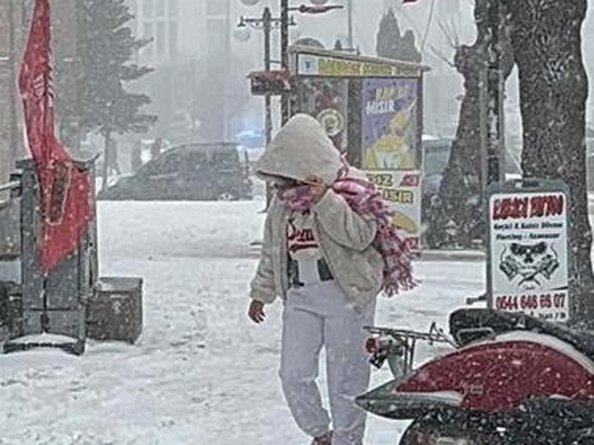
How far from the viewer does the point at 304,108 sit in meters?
23.6

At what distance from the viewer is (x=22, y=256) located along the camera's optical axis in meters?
13.4

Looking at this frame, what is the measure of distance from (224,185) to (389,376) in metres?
32.2

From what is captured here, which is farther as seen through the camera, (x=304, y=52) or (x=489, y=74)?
(x=304, y=52)

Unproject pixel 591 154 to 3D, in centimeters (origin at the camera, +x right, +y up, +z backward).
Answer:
(1024, 237, -6258)

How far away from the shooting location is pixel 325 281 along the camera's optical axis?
27.5ft

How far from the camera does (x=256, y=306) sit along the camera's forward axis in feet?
28.1

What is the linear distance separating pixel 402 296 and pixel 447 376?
11014mm

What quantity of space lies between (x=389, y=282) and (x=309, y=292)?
0.40 metres

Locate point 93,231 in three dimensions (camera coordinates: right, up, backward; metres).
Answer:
(-1.65, -0.07, -14.49)

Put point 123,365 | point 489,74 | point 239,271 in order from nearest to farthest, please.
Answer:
point 123,365, point 489,74, point 239,271

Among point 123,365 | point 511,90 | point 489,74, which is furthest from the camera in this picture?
point 511,90

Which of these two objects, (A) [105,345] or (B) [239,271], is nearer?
(A) [105,345]

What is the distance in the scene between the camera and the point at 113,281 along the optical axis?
1503 centimetres

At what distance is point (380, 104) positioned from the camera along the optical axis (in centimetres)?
2360

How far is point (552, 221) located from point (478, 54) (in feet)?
44.4

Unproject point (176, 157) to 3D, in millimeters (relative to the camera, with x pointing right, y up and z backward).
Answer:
(-3052, 1645, -45218)

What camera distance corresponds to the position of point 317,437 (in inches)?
331

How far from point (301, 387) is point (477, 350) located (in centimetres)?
100

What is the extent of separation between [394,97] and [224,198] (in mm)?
20740

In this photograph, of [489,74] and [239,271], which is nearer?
[489,74]

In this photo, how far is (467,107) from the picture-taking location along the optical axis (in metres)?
26.8

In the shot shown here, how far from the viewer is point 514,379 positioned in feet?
25.2
